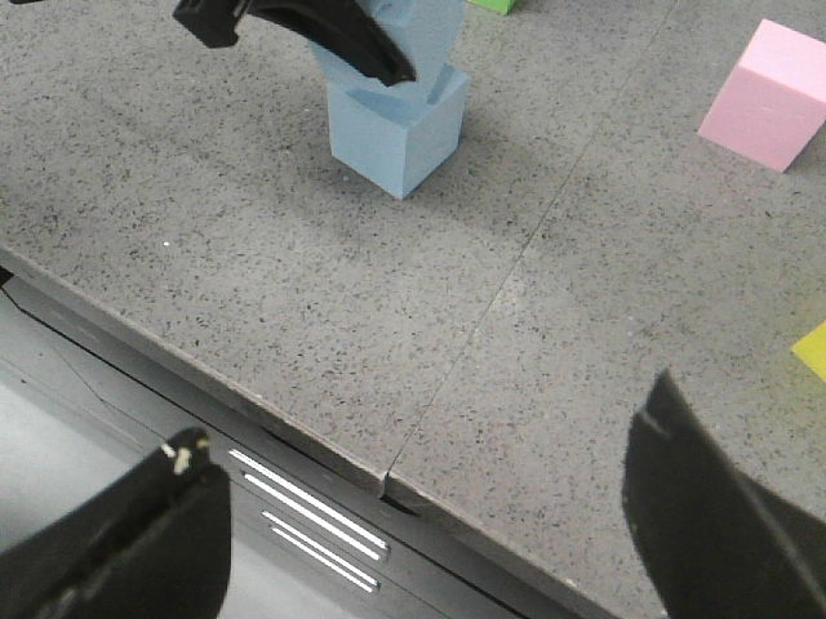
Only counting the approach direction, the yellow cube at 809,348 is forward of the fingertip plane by 223 mm.
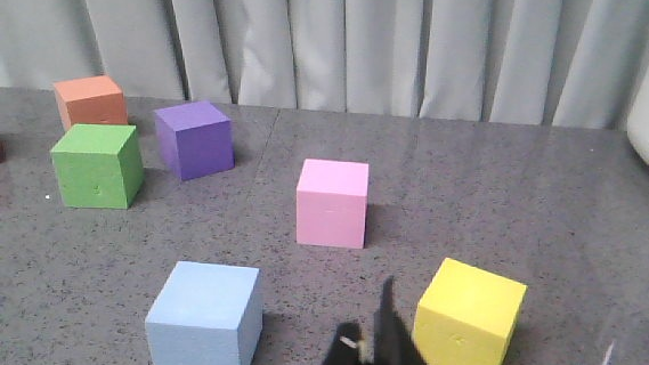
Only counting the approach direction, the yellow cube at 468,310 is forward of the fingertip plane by 231 mm.
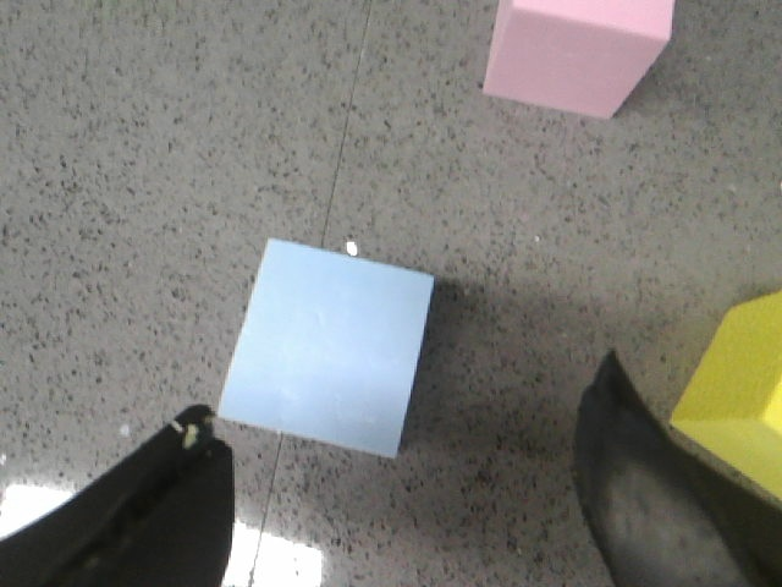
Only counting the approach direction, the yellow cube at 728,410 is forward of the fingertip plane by 88 mm.
